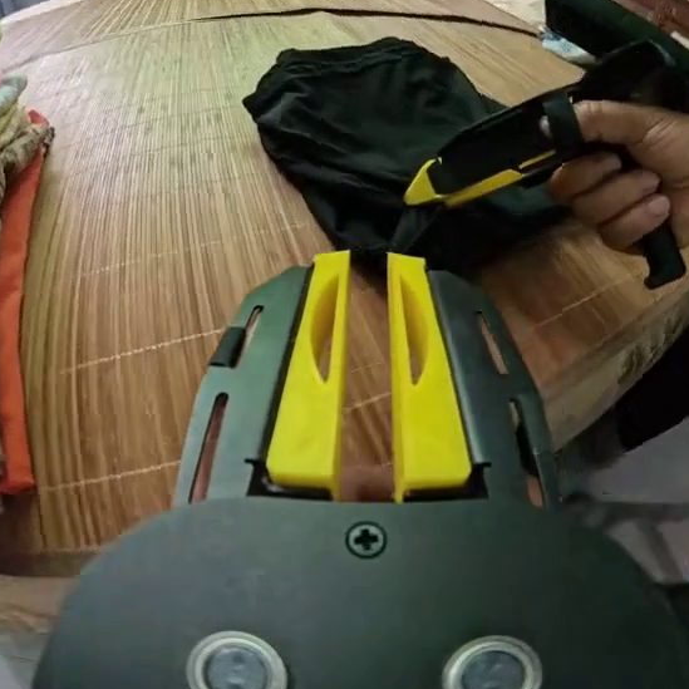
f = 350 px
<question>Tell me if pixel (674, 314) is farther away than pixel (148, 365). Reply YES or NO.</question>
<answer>YES</answer>
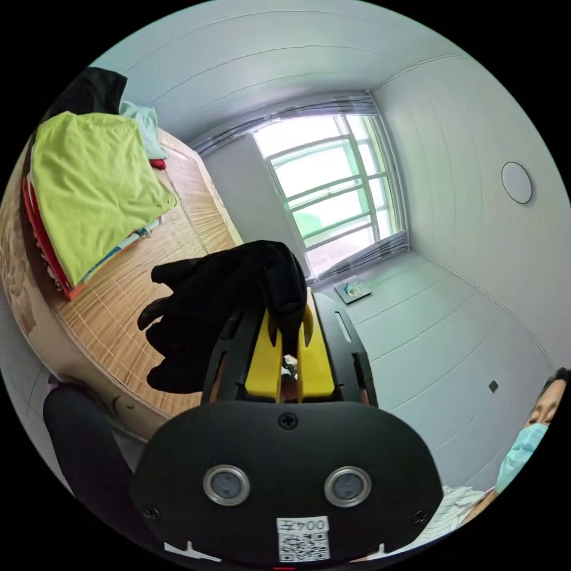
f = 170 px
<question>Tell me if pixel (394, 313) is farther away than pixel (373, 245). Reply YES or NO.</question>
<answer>NO</answer>
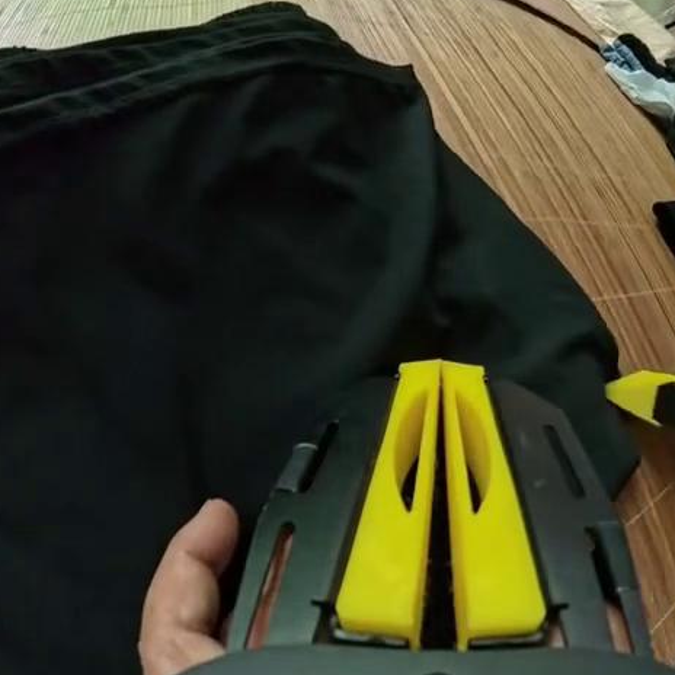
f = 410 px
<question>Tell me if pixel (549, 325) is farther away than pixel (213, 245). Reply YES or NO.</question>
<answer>YES</answer>
